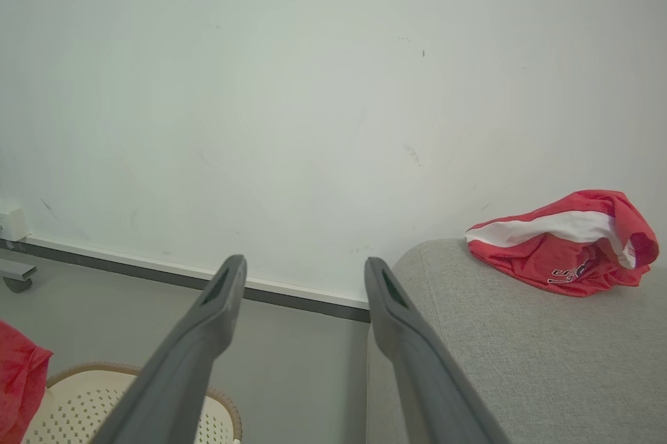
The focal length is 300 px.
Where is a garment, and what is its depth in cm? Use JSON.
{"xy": [577, 247], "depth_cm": 29.6}
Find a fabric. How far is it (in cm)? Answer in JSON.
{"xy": [580, 365], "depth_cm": 24.6}
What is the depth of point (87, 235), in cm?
81.2
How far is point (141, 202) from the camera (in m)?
0.727
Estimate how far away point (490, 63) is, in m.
0.466
